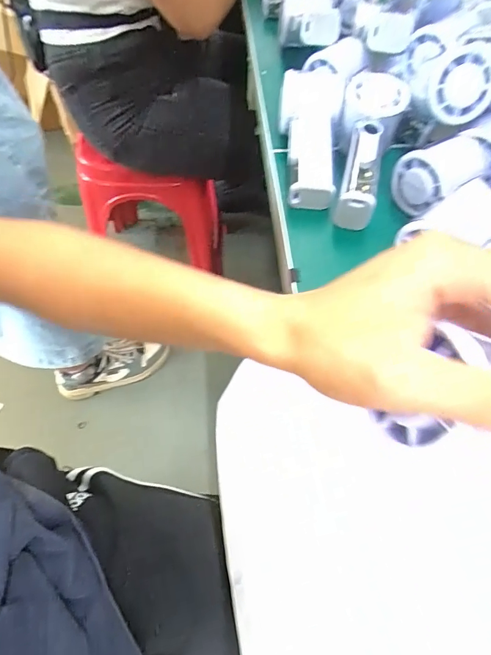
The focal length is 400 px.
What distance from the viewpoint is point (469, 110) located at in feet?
1.153

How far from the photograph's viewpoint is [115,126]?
2.373 feet

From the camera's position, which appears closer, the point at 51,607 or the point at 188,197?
the point at 51,607

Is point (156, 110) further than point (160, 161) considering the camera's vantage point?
No

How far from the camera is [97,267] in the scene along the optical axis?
23.4 centimetres

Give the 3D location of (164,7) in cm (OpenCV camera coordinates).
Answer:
(-12.9, -51.2, 64.3)

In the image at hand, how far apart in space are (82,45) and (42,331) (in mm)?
476

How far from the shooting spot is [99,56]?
2.164 feet

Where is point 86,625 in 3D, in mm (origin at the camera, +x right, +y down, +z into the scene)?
(-118, 220, 297)

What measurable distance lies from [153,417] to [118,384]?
0.412ft

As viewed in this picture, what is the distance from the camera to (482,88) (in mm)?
343

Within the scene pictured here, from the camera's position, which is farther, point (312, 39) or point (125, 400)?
point (125, 400)

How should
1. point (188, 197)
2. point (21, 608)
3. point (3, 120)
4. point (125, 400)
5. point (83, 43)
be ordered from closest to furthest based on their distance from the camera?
point (21, 608) < point (3, 120) < point (83, 43) < point (188, 197) < point (125, 400)

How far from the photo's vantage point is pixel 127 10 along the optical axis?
63.0cm

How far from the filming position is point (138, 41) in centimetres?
67.7

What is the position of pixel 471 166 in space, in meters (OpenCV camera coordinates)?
(0.201, -0.144, 0.359)

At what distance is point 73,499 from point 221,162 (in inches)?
27.46

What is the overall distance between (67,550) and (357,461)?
0.239m

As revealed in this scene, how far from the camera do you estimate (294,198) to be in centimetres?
37.2

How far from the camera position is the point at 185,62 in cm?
74.0

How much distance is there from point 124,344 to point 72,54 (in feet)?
2.006

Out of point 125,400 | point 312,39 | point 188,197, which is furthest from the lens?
point 125,400

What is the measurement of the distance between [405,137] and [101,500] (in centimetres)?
48.1
